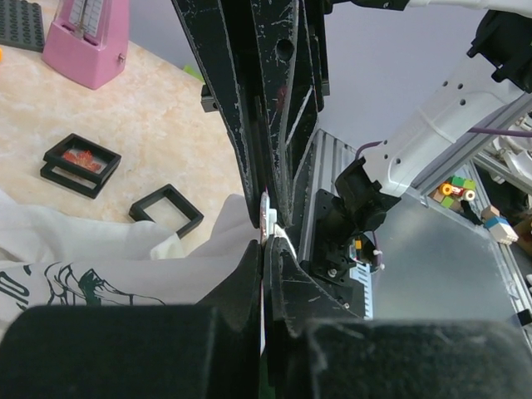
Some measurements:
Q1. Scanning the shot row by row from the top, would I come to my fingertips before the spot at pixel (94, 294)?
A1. Yes.

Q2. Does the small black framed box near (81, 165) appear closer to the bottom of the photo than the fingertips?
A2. No.

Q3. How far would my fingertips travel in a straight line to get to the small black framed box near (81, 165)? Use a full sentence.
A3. The small black framed box near (81, 165) sits 0.384 m from the gripper's fingertips.

